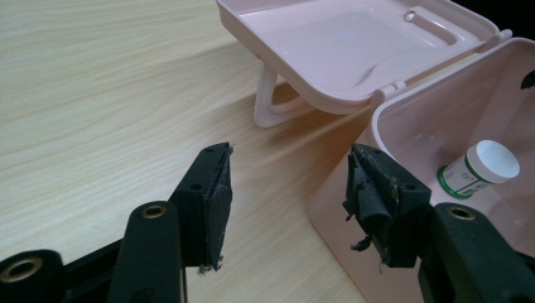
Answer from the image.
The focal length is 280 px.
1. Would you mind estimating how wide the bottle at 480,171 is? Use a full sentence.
Measured across, the bottle at 480,171 comes to 37 millimetres.
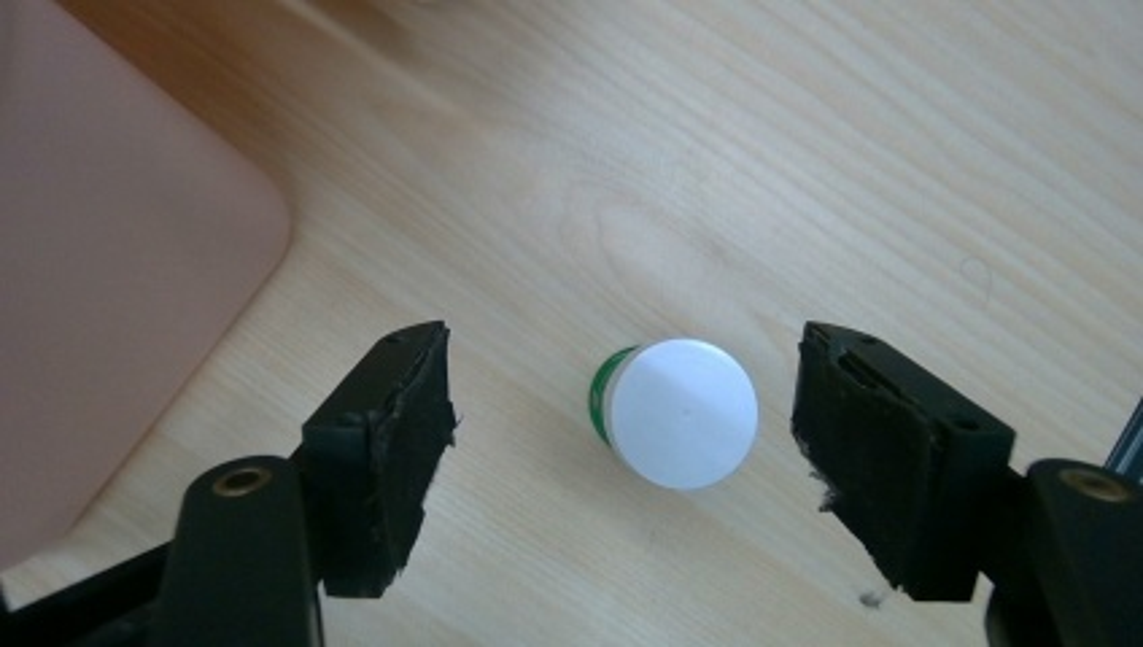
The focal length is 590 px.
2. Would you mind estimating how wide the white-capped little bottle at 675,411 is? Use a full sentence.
Measured across, the white-capped little bottle at 675,411 comes to 40 millimetres.
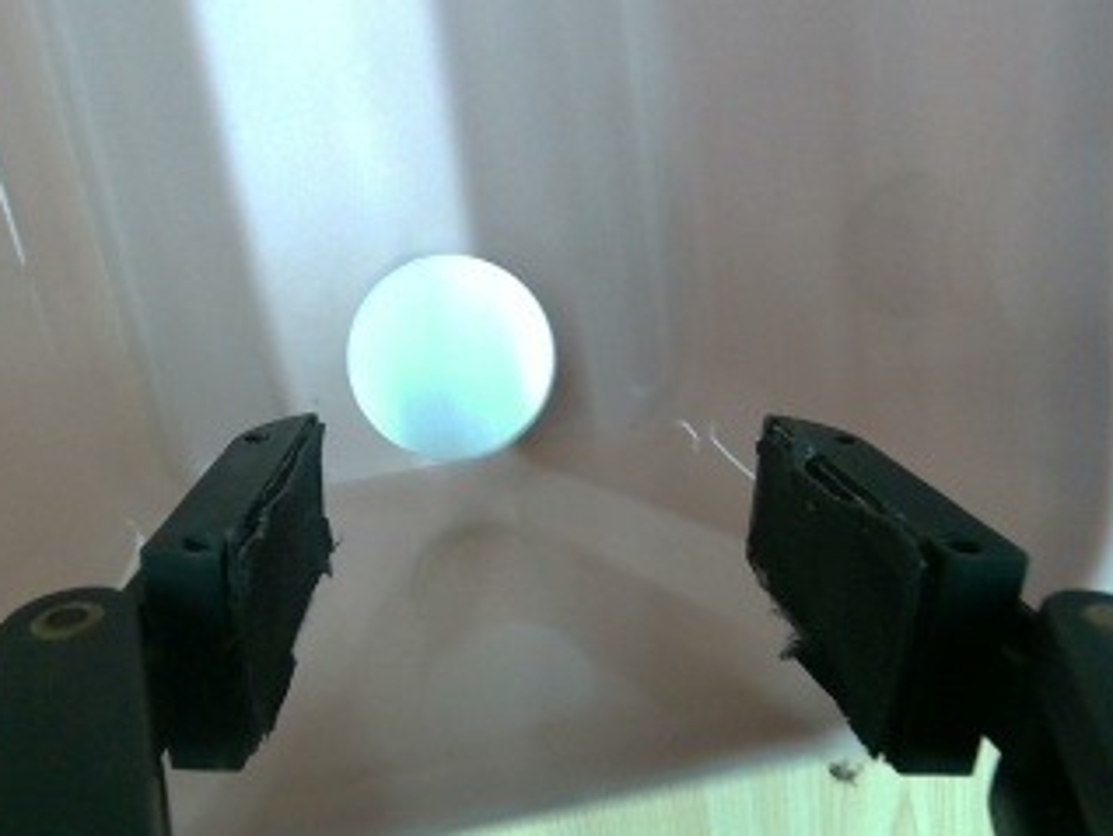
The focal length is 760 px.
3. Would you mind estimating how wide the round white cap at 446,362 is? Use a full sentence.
Measured across, the round white cap at 446,362 comes to 39 millimetres.
